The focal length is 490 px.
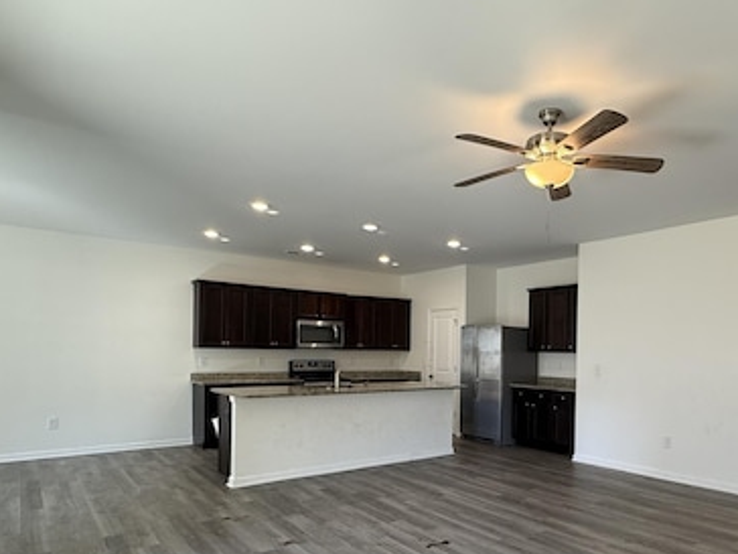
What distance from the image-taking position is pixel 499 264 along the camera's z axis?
790cm

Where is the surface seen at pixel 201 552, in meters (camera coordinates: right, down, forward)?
(-1.10, 1.90, 3.33)

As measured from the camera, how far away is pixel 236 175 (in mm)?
4348

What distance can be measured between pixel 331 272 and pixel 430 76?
6.30 metres

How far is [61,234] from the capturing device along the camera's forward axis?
706 centimetres

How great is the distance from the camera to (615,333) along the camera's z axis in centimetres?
537

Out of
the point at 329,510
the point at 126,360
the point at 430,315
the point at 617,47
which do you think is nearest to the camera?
the point at 617,47

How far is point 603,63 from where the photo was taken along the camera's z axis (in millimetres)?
2281

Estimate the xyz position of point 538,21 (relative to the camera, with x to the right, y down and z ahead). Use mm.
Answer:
(718, -1020, 2083)

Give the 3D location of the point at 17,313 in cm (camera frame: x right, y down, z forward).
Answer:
(-403, 55, 674)

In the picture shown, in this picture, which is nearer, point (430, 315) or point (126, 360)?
point (126, 360)

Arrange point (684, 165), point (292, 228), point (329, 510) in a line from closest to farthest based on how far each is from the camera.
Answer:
point (684, 165)
point (329, 510)
point (292, 228)

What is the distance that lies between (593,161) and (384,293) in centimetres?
663

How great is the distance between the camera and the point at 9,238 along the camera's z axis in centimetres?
684

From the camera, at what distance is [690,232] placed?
15.6 ft

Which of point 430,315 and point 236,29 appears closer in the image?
point 236,29

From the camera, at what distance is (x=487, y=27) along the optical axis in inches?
85.5

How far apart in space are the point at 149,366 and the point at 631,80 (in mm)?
6822

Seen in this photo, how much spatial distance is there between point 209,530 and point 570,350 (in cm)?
504

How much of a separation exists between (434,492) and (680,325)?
317 cm

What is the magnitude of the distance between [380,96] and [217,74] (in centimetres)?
80

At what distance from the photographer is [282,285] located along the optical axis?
27.5 feet
